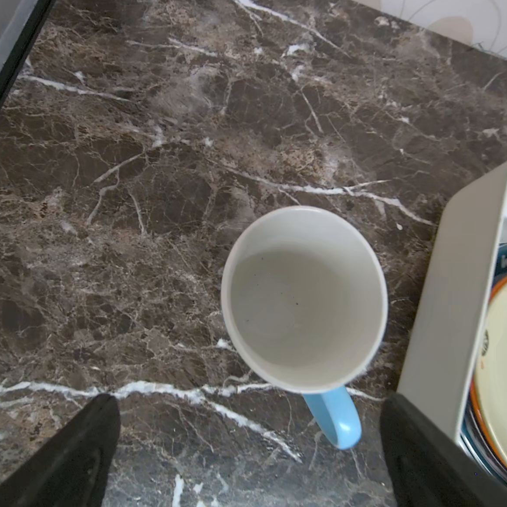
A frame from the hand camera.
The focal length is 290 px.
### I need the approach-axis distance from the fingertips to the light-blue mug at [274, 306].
Roughly 5.0 in

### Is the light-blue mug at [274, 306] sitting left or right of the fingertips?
Right

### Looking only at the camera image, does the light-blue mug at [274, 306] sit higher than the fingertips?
Yes

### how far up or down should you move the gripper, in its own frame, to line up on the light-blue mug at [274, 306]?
Down: 2.3 in

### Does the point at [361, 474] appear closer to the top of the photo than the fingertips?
No

